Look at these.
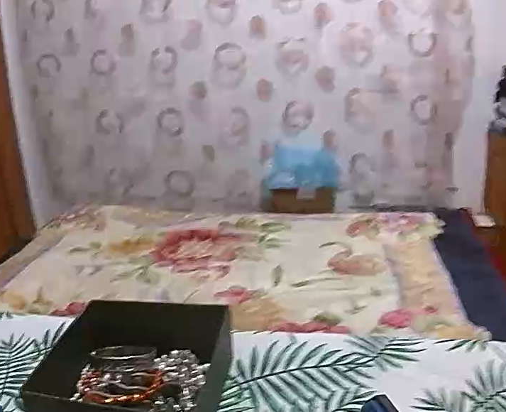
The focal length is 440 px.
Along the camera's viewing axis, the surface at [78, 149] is 2.24m out.
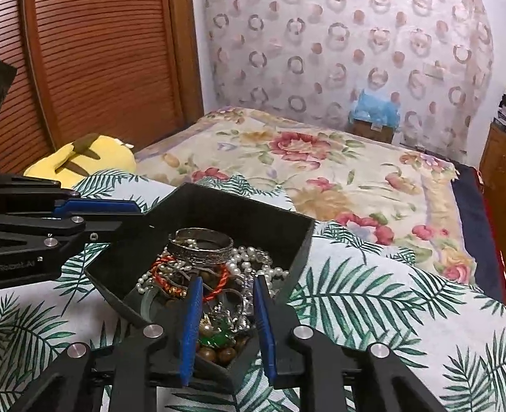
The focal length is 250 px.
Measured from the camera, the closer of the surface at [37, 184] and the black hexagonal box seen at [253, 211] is the surface at [37, 184].
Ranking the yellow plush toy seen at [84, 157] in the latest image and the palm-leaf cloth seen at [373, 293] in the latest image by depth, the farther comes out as the yellow plush toy.
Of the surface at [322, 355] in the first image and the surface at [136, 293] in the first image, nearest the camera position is the surface at [322, 355] in the first image.
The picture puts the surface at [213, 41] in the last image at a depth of 1.86m.
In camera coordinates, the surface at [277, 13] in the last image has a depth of 1.54m.
